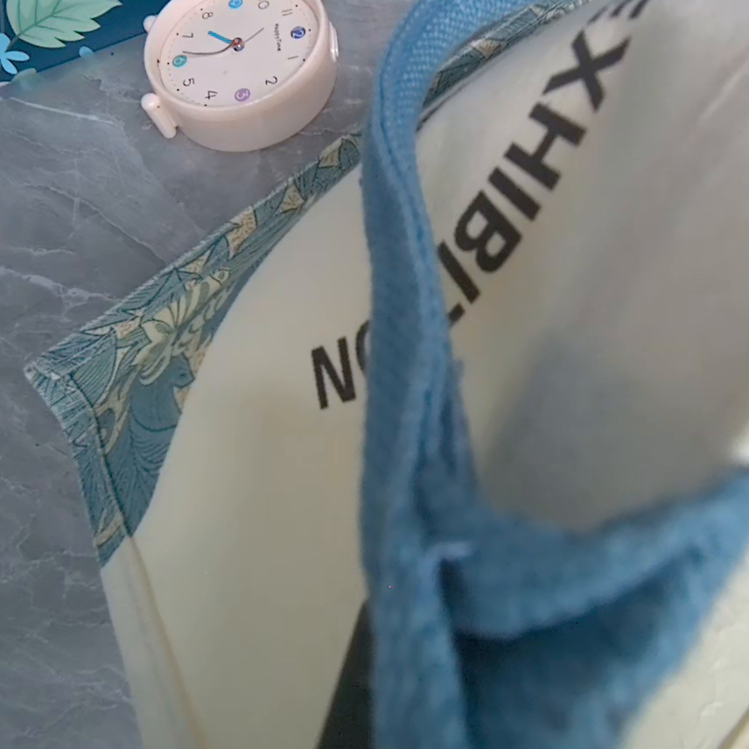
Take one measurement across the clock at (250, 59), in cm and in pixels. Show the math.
Physical size ≈ 13.1 cm
Opposite edges: (143, 54), (335, 63)
Apparent size = √((335 - 143)² + (63 - 54)²) = 192 px
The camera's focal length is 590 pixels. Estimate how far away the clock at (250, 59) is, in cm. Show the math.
Distance = focal length × physical size / apparent size = 590 × 13.1 / 192 = 40.3 cm
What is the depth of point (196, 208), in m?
0.386
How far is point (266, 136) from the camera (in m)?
0.391
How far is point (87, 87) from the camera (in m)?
0.449
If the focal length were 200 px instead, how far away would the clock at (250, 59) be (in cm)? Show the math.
Distance = focal length × physical size / apparent size = 200 × 13.1 / 192 = 13.6 cm
